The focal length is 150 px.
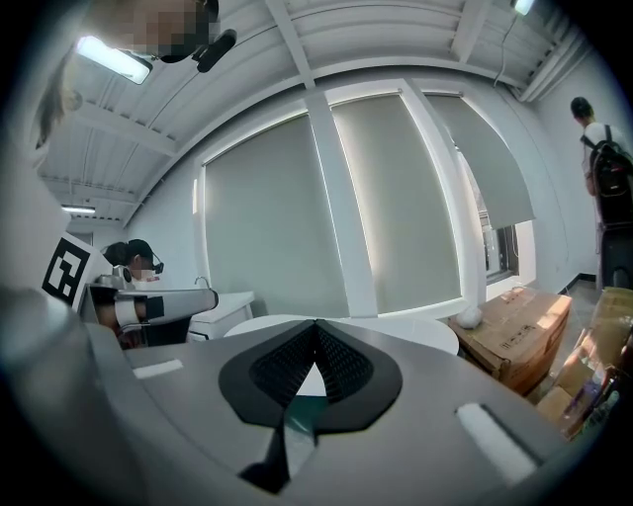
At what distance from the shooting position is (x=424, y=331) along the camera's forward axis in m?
0.664

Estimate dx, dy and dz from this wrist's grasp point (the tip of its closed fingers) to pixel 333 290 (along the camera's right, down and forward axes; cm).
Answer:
(14.0, 28.6, 109.3)

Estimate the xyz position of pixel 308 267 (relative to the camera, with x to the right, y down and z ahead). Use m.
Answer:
(-0.080, 0.155, 1.247)

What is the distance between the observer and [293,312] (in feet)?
4.236

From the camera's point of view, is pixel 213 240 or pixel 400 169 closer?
pixel 400 169

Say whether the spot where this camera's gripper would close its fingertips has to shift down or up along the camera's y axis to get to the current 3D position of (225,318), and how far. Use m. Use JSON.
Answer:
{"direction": "down", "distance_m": 0.428}

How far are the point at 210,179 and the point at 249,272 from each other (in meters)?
1.290

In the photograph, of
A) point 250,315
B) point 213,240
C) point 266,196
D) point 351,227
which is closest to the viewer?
point 351,227

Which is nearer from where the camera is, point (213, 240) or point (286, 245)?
point (286, 245)

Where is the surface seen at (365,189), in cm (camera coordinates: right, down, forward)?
(38.2, -47.7, 112.2)

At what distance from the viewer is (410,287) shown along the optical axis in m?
1.055

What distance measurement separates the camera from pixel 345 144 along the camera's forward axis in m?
1.144

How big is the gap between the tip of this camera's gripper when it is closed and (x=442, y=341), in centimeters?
83.1

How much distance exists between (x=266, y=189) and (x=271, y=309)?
1153mm

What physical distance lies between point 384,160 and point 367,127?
368 millimetres

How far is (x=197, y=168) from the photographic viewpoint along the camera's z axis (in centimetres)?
147.3

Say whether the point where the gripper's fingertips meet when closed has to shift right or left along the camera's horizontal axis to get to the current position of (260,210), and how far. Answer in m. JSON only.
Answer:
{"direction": "left", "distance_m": 0.533}

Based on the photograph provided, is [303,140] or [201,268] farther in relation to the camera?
[201,268]

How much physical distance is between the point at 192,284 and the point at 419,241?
235.1 cm

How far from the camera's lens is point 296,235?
1.264m

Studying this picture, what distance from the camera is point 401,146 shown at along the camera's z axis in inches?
40.51

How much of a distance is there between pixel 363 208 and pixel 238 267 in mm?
1308

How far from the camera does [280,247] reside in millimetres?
1303

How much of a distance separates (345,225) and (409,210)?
0.539 m

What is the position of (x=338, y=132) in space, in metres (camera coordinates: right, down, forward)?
(0.171, -0.939, 1.029)

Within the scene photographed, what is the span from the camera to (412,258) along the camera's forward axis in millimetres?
1048

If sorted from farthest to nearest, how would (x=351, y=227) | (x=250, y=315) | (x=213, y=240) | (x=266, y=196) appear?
(x=213, y=240)
(x=266, y=196)
(x=250, y=315)
(x=351, y=227)
